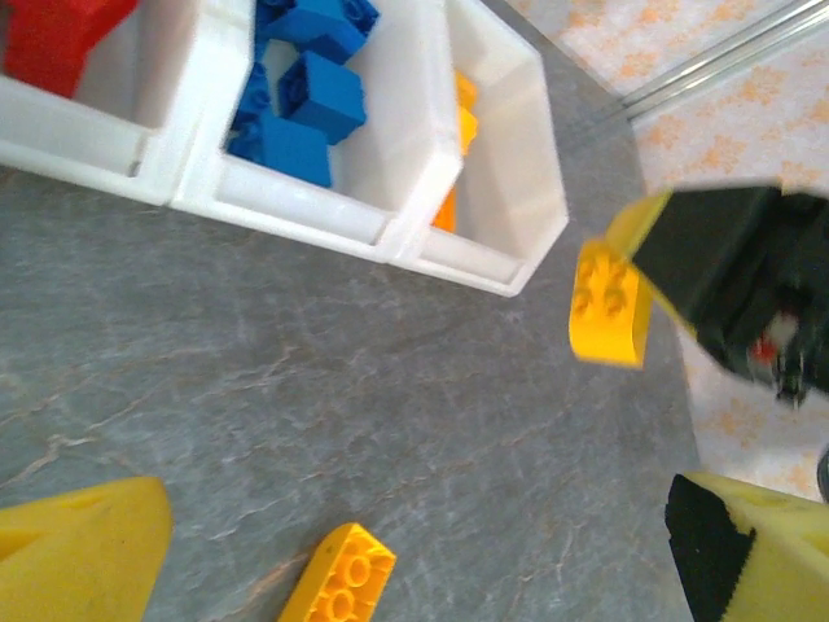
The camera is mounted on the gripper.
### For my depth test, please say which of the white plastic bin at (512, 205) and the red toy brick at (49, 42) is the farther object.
That would be the white plastic bin.

